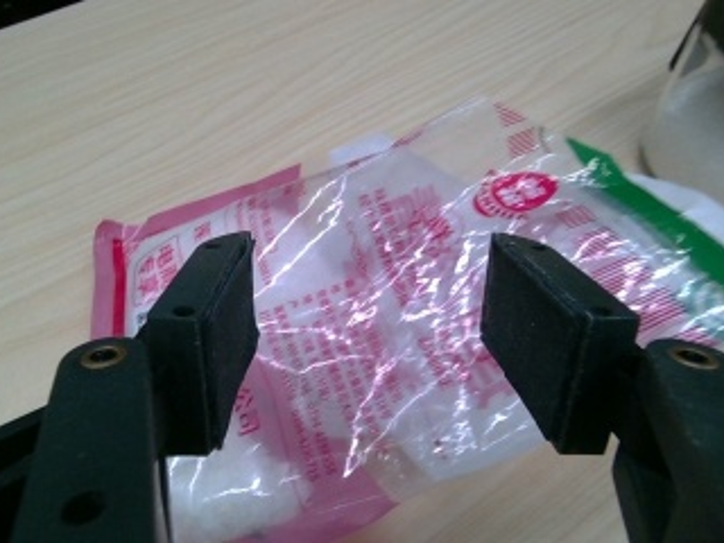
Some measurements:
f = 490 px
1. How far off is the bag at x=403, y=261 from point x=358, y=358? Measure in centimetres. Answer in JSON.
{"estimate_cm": 4}
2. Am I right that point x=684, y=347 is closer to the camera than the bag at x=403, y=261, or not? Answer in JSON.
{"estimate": true}
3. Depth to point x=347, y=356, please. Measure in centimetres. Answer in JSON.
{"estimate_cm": 16}
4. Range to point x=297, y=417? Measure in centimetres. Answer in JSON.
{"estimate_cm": 15}
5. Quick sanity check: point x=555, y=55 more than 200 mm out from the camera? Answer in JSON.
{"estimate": true}
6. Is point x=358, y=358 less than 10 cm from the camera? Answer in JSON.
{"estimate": false}
